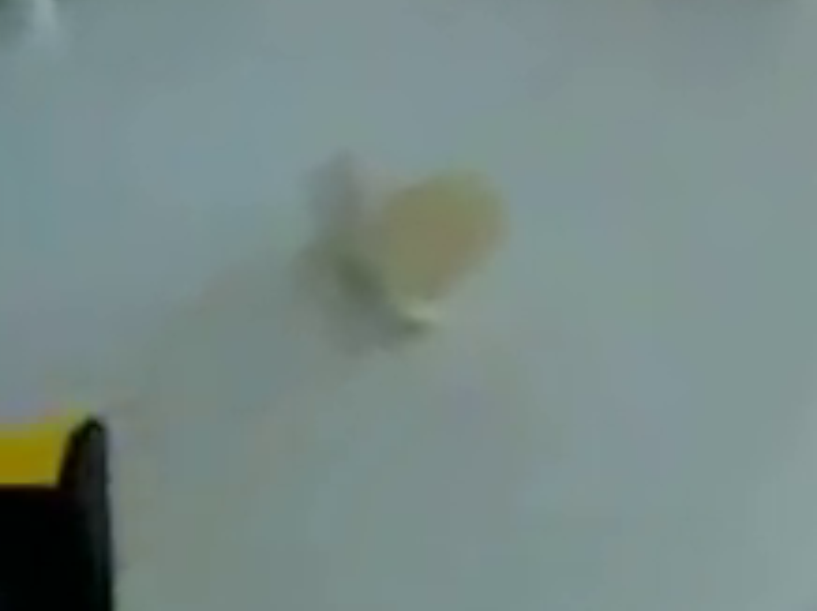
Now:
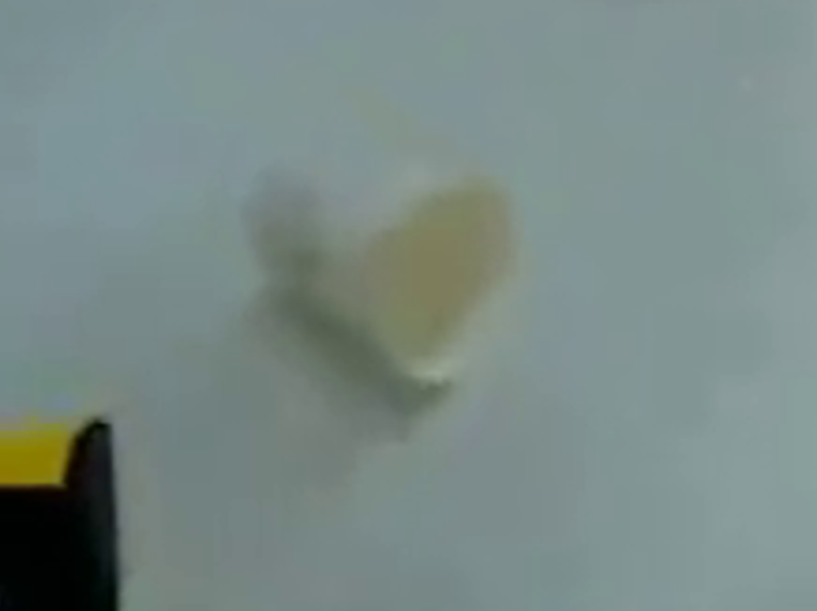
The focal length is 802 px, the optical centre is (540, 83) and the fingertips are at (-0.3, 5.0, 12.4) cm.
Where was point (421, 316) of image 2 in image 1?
[422, 273]
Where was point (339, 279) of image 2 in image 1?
[366, 233]
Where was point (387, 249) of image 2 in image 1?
[400, 216]
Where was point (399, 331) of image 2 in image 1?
[403, 281]
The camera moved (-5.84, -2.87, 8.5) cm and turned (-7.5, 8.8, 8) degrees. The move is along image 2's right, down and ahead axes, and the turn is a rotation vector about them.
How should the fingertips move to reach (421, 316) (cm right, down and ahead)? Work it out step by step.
Same point in image 1: (422, 273)
Lens distortion: small
Without the rotation = (422, 273) rotated by (7.5, -8.8, -8) degrees = (318, 193)
Disparity in y = 193 − 316 = -123 px
Pixels from centre = 193 − 83 = 110 px
Depth = (focal length × move down − pixels from centre × move ahead) / disparity = (802 × (-2.87) − 110 × 8.5) / (-123) = (-2301.74 − 935) / (-123) = -3236.74 / (-123) = 26.3 cm
Right of the camera ≈ -4.0 cm
Down from the camera ≈ 7.9 cm
From the fingertips = (right, down, depth) − fingertips = (-4.0, 7.9, 26.3) − (-0.3, 5.0, 12.4) = (-3.7, 2.9, 13.9) cm
Between the fingers? no
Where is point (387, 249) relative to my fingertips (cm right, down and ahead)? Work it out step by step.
Same point in image 1: (400, 216)
Lens distortion: small
Without the rotation = (400, 216) rotated by (7.5, -8.8, -8) degrees = (285, 140)
Disparity in y = 140 − 249 = -109 px
Pixels from centre = 140 − 83 = 57 px
Depth = (focal length × move down − pixels from centre × move ahead) / disparity = (802 × (-2.87) − 57 × 8.5) / (-109) = (-2301.74 − 484.5) / (-109) = -2786.24 / (-109) = 25.6 cm
Right of the camera ≈ -5.0 cm
Down from the camera ≈ 5.4 cm
From the fingertips = (right, down, depth) − fingertips = (-5.0, 5.4, 25.6) − (-0.3, 5.0, 12.4) = (-4.7, 0.4, 13.2) cm
Between the fingers? no
